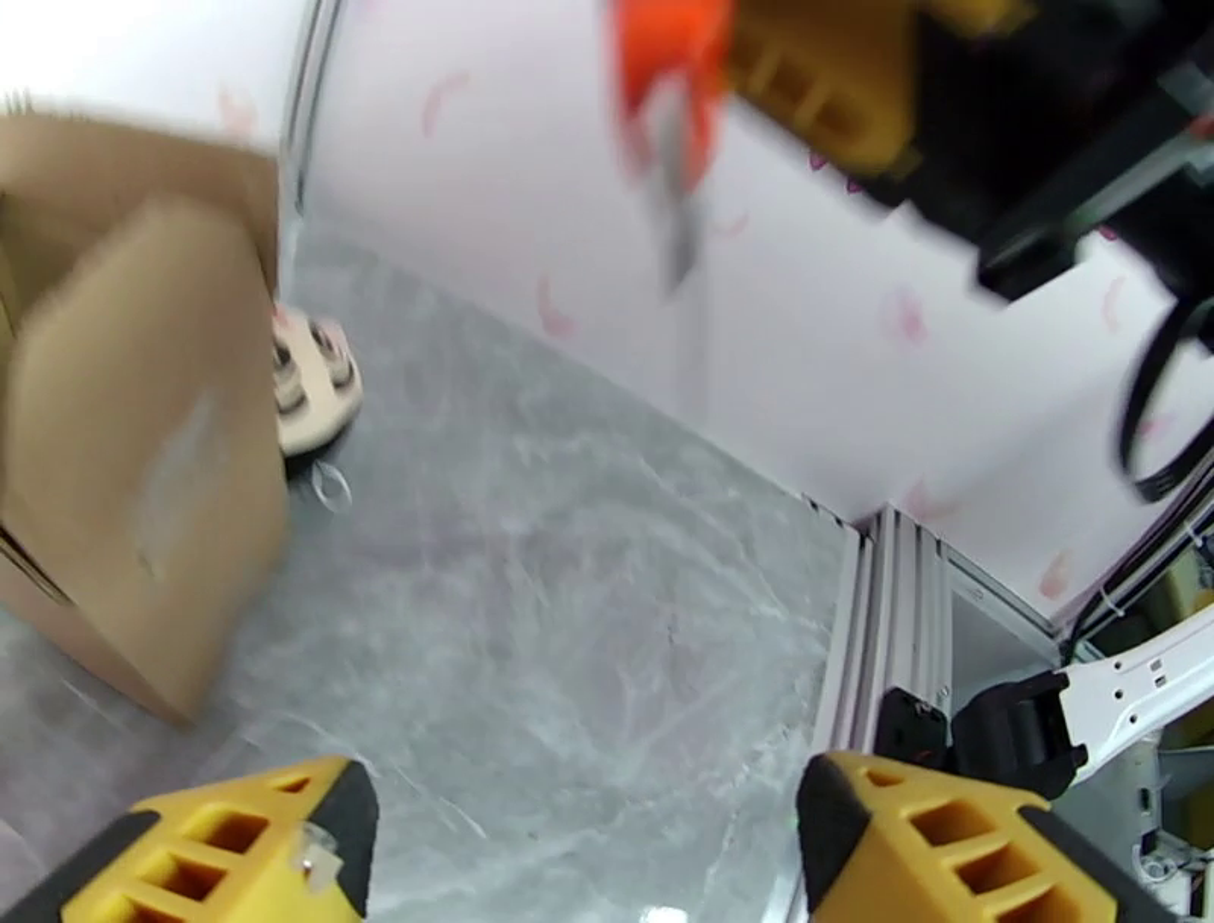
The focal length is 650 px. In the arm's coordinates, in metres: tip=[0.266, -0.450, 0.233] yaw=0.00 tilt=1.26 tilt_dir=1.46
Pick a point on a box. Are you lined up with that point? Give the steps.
Box: pixel (141, 463)
Spot straight below the gripper: (428, 891)
Error right in the image ≈ -0.123 m
Error up in the image ≈ 0.079 m
Image right, in the arm's axes = (cos(yaw), sin(yaw)) = (cos(0.00), sin(0.00)) = (1.000, 0.000)
Image up, in the arm's axes = (-sin(yaw), cos(yaw)) = (0.000, 1.000)
Move = error right × image right + error up × image up = -0.123 × (1.000, 0.000) + 0.079 × (0.000, 1.000) = (-0.123, 0.079) m
Goal = tip + move = (0.266, -0.450) + (-0.123, 0.079) = (0.143, -0.371) m
Length of the move = √((-0.123)² + 0.079²) = 0.146 m
Lined up (within 0.02 m)? 0.146 ≥ 0.02, so no
